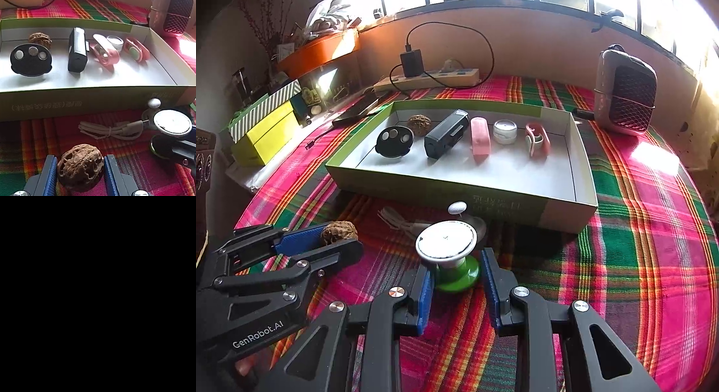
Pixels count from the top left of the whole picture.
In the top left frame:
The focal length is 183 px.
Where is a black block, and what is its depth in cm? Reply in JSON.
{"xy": [78, 54], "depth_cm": 19.1}
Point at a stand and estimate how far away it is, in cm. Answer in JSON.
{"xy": [172, 124], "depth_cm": 13.5}
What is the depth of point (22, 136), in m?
0.15
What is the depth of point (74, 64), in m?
0.20
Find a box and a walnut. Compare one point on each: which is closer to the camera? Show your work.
Box: pixel (79, 105), depth ≈ 15.8 cm
Walnut: pixel (80, 167), depth ≈ 10.3 cm
Comparison: 10.3 < 15.8
Closer: walnut
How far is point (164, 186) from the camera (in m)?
0.14
